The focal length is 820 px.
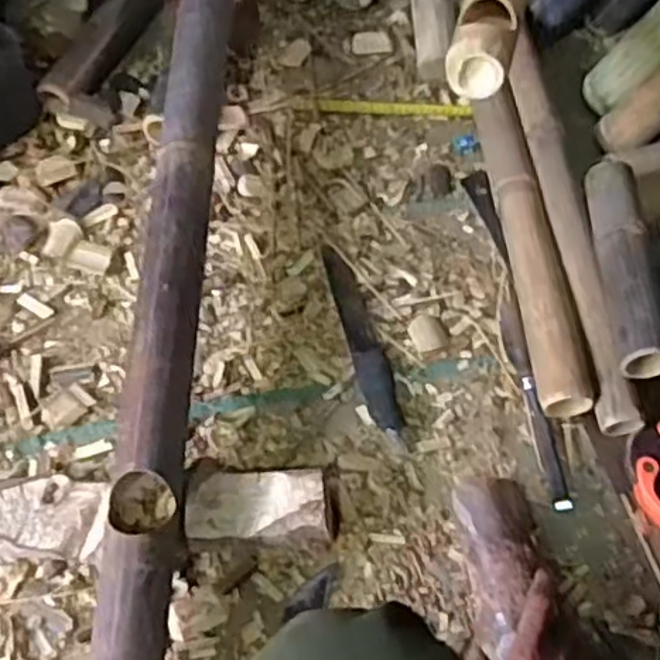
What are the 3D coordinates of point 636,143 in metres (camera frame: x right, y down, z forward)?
(0.378, -0.228, 0.991)

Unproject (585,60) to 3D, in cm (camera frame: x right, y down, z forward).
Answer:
(36.2, -37.9, 114.5)

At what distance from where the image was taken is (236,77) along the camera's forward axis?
1150 mm

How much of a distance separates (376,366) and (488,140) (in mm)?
338

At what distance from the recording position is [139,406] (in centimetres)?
76.6

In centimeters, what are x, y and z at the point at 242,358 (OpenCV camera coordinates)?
(-9.6, 3.3, 91.7)

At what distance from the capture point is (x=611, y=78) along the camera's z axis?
1053 millimetres

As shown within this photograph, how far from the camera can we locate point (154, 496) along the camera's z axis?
77.2cm

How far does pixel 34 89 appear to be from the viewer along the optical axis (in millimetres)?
1101

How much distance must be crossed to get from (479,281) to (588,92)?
334 mm

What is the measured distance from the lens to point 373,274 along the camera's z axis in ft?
3.162

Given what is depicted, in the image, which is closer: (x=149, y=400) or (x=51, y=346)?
(x=149, y=400)

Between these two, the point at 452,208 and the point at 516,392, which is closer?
the point at 516,392

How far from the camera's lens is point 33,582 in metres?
0.781

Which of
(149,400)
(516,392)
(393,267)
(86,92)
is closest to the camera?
(149,400)

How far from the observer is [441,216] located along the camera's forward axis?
1018 millimetres

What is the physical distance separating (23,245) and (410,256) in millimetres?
464

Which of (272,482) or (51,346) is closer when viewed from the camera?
(272,482)

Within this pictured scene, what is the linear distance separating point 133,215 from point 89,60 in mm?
259

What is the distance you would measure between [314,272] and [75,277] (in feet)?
0.920

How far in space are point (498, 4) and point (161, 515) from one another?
604mm

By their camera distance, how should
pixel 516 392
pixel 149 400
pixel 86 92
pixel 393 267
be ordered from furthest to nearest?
1. pixel 86 92
2. pixel 393 267
3. pixel 516 392
4. pixel 149 400

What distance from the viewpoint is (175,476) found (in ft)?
2.490
